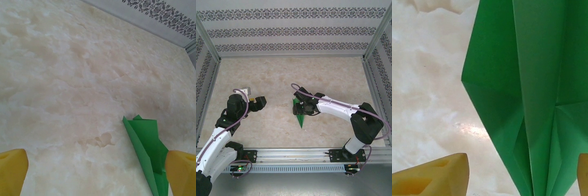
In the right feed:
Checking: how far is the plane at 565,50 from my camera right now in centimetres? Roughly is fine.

12

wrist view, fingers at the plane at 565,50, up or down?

up

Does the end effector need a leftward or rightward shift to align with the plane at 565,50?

right

